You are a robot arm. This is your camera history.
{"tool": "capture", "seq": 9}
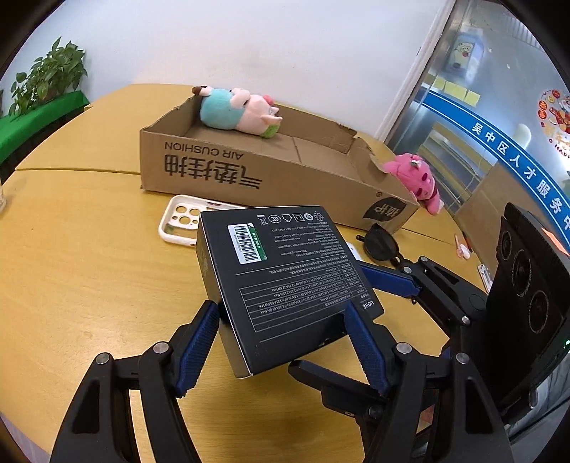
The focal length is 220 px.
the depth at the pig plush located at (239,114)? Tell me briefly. Approximately 15.7 inches.
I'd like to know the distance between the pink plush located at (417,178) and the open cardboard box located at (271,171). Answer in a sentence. That's roughly 19.5 inches.
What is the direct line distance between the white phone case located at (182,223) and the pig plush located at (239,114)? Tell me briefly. 11.6 inches
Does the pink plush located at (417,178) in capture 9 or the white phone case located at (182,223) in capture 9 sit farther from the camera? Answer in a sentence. The pink plush is further away.
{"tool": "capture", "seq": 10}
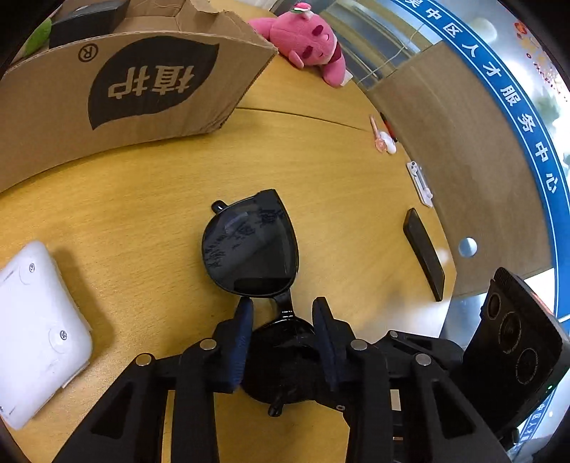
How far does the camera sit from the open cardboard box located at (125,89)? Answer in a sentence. The open cardboard box located at (125,89) sits about 2.6 inches away.
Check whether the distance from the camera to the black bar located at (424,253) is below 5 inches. No
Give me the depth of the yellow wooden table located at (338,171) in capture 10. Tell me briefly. Roughly 9.3 inches.
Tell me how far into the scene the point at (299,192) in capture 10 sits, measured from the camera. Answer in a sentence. It's roughly 7.4 inches from the lens.
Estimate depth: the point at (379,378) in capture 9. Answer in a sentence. It's roughly 2.5 inches from the lens.
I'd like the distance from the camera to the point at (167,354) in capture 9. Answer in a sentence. The depth is 2.7 inches.
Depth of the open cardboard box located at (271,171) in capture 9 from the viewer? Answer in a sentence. That's 10.1 inches.
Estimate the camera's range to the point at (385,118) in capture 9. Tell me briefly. Approximately 37.0 inches.
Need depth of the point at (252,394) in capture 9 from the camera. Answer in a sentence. That's 6.0 inches.
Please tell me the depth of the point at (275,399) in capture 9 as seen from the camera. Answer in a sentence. The camera is 6.1 inches from the point at (275,399) in capture 9.
